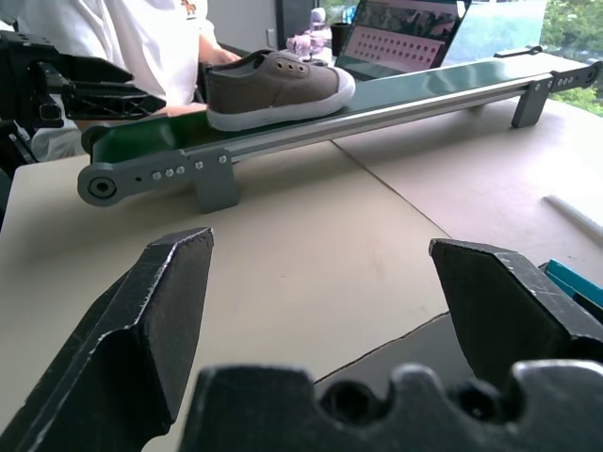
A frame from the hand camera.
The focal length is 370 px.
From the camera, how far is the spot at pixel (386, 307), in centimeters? 26.2 cm.
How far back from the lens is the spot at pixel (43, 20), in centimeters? 65.5 cm.
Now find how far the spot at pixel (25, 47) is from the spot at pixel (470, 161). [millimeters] 442 mm.
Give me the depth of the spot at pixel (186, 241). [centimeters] 8.3 cm.
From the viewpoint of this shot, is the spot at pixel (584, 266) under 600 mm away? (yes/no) Yes.
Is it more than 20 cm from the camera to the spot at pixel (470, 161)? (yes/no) Yes.
